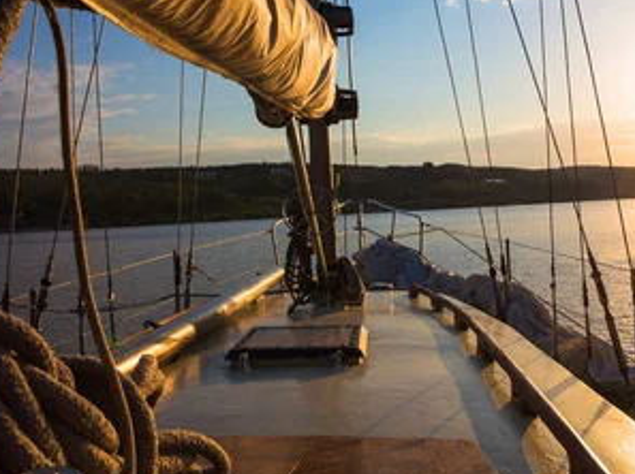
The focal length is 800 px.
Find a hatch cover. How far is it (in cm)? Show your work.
Position in the image: (300, 344)
Edges: (227, 353), (366, 342)
Size in pixels = √((366 − 227)² + (353 − 342)²) = 139 px
True size ≈ 55.0 cm
Depth = focal length × true size / size in pixels = 800 × 55.0 / 139 = 316.5 cm
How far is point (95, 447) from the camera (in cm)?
121.9
